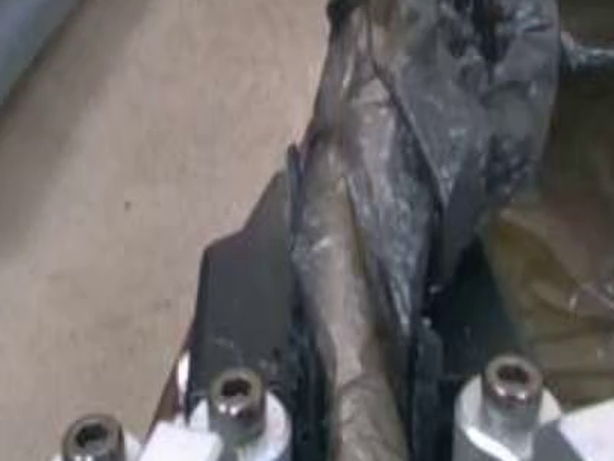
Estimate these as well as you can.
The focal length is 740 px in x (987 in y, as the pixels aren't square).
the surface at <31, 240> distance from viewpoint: 64.8cm
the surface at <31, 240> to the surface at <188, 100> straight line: 20.0cm
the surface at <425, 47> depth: 14.0cm
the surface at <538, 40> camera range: 15.1cm
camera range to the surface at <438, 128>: 12.9cm
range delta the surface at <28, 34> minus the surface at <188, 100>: -16.5cm
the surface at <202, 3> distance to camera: 85.1cm
